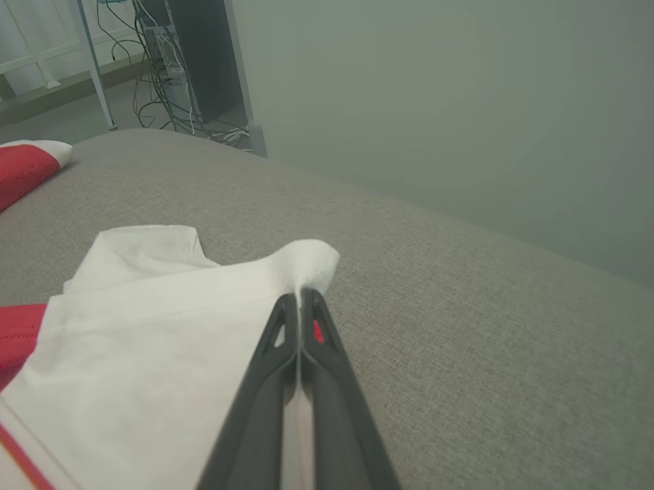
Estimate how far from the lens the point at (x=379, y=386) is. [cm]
It's 16.7 cm away.

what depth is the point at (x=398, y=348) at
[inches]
Somewhere near 7.3 in.

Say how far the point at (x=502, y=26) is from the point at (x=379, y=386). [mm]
Close to 411 mm.

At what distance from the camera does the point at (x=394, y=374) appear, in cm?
Around 17.3 cm.

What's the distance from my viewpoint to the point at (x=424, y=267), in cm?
It's roughly 24.1 cm from the lens.

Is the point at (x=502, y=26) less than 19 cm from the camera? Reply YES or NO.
NO

